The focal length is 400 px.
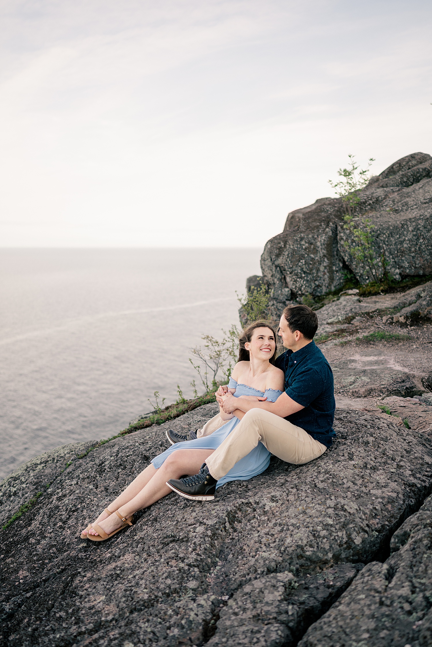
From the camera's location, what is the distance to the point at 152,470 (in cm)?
529

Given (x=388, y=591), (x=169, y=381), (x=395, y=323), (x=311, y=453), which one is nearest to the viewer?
(x=388, y=591)

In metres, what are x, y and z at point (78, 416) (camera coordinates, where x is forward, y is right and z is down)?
(32.75, -11.19, 7.56)

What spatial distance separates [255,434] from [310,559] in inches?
51.4

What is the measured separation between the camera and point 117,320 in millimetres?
68688

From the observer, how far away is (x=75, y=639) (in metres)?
3.69

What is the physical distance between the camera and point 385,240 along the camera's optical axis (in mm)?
16594

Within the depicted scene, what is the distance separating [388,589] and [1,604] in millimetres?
4203

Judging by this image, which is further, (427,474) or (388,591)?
(427,474)

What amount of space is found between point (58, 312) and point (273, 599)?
261ft

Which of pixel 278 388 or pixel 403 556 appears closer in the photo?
pixel 403 556

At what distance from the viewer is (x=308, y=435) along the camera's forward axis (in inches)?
187

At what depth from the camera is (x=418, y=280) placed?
15.8 metres

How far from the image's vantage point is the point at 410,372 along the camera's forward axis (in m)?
8.90

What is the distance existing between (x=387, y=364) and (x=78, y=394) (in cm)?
3291

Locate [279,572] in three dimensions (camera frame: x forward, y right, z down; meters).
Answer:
(3.75, 0.59, 2.32)

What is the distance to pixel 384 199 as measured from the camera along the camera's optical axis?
18.8m

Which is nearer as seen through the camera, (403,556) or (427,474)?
(403,556)

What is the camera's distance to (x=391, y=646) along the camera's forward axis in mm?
2572

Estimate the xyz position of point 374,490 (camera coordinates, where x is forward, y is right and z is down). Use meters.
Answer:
(4.26, 1.68, 1.77)

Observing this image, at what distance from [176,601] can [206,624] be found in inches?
16.0

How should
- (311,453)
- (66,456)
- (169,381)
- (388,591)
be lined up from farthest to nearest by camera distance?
(169,381) → (66,456) → (311,453) → (388,591)

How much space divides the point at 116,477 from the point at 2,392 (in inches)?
1465
